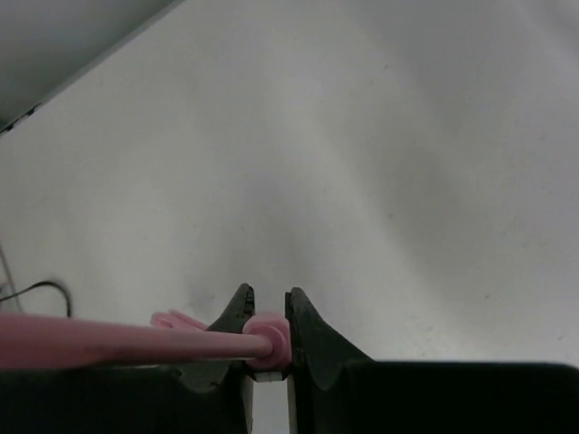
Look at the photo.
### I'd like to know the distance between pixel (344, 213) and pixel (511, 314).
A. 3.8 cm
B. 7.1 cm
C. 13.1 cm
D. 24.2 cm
C

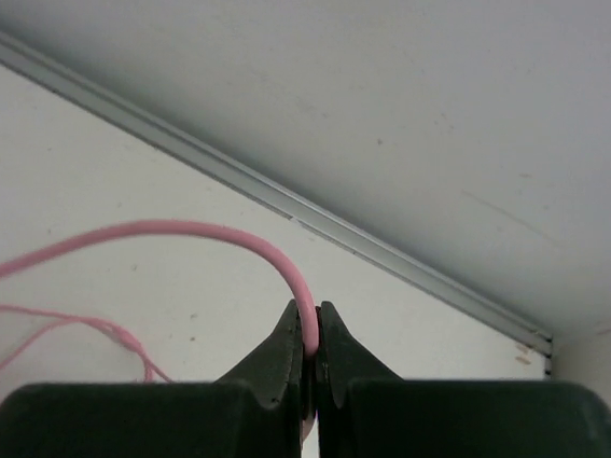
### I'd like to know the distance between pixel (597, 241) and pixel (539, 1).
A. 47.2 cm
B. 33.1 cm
B

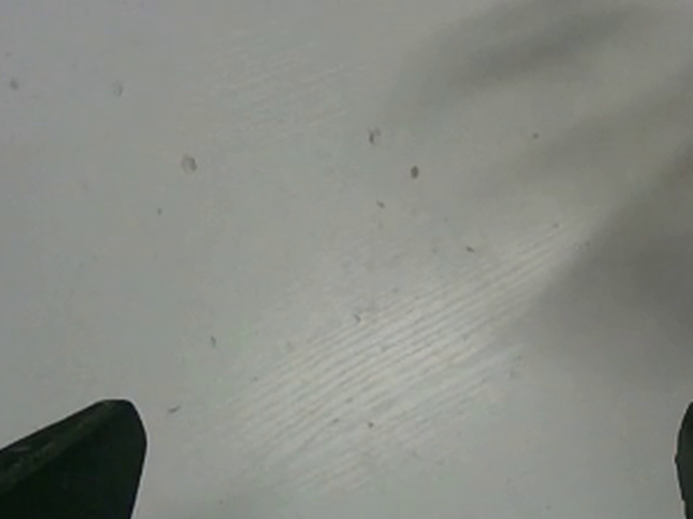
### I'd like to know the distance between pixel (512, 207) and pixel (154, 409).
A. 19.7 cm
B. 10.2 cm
A

